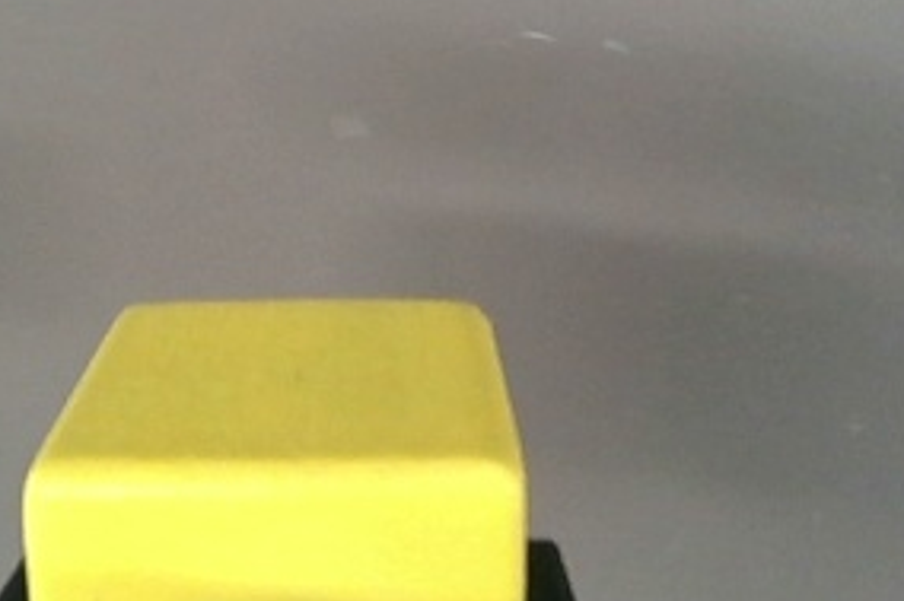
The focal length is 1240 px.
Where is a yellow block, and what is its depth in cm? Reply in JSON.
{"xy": [275, 494], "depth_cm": 12.0}
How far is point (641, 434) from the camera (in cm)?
35.5
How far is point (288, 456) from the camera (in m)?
0.124
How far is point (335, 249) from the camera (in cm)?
33.8
